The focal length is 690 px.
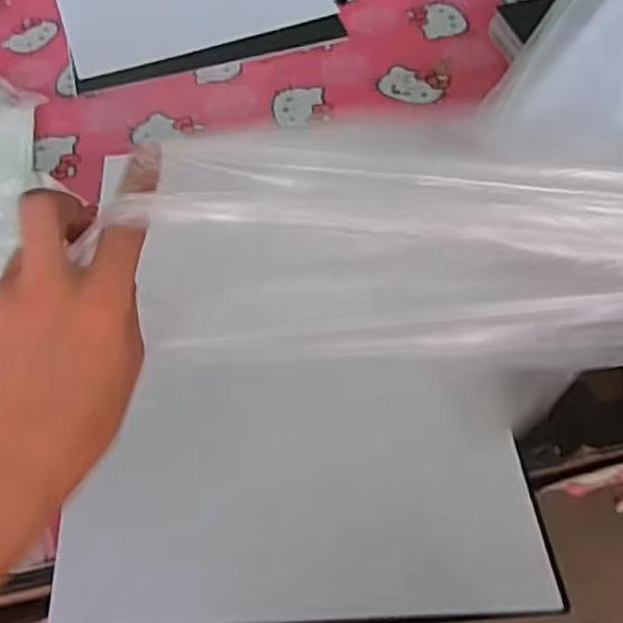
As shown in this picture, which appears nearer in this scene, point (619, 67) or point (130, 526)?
point (130, 526)

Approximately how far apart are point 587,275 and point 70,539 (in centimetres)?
43.8

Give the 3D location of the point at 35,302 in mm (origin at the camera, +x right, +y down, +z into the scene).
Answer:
(-121, -4, 293)

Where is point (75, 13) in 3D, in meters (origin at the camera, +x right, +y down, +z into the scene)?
(-0.363, -0.460, 1.002)

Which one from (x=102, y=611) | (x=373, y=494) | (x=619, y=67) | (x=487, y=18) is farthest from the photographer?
(x=487, y=18)

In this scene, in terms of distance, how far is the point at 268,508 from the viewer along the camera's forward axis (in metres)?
0.628

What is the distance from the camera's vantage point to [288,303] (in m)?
0.639

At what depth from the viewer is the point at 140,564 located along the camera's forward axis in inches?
23.18

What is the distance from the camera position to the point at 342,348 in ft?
2.099

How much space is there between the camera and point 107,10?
101.1 cm

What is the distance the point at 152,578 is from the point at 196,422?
13.1cm

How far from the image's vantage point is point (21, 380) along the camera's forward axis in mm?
286

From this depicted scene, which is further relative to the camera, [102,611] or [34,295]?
[102,611]

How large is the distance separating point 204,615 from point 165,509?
0.089 m

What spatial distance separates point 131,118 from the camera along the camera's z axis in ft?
2.819

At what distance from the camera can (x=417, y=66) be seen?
91.5 centimetres

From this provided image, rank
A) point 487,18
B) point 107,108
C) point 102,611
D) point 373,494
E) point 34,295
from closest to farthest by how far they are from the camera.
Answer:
point 34,295 < point 102,611 < point 373,494 < point 107,108 < point 487,18

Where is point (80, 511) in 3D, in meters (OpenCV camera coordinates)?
(-0.192, 0.165, 0.574)

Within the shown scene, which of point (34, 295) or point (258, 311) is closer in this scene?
point (34, 295)

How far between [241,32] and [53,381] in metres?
0.815

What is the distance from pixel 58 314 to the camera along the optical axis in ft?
0.956

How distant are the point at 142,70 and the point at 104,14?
0.160 meters

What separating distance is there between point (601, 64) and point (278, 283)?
447 millimetres
